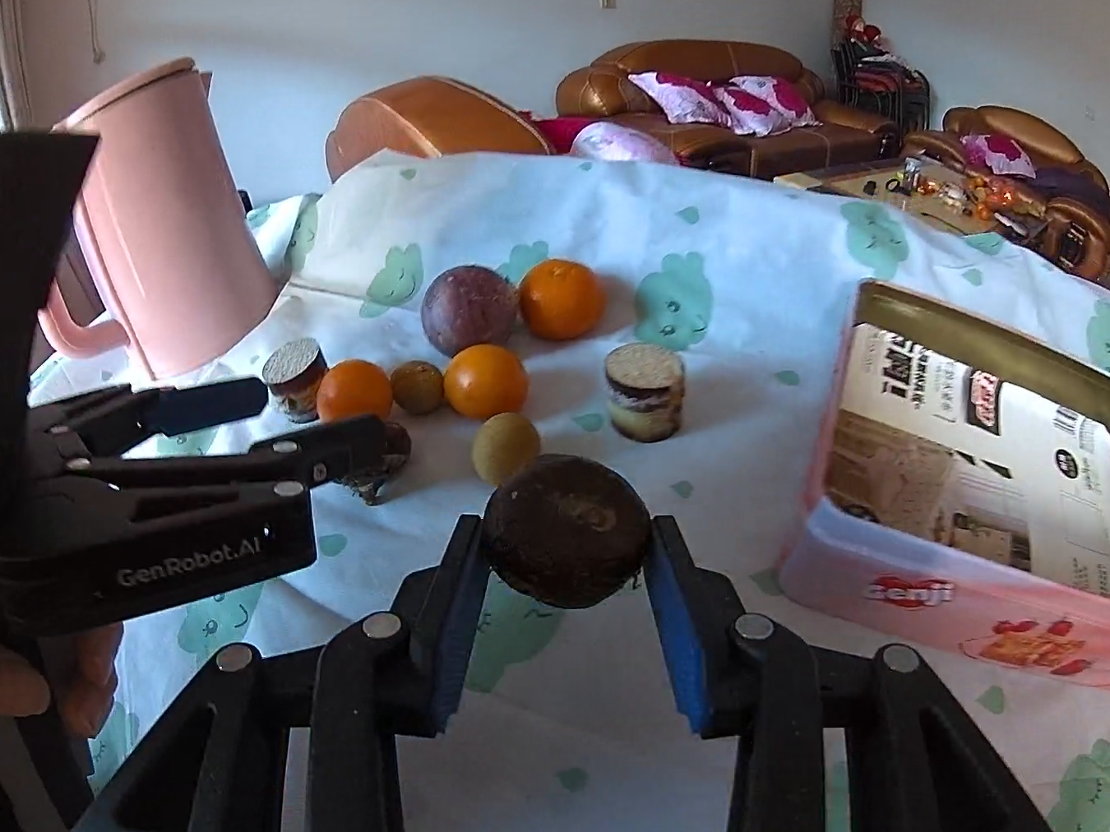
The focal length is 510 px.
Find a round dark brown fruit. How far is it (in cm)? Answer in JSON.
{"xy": [567, 529], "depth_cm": 10.8}
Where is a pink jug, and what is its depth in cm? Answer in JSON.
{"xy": [179, 272], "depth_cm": 26.5}
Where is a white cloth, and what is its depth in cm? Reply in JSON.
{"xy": [567, 781], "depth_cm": 11.3}
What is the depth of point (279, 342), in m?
0.290
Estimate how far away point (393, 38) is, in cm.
175.5
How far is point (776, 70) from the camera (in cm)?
257.5
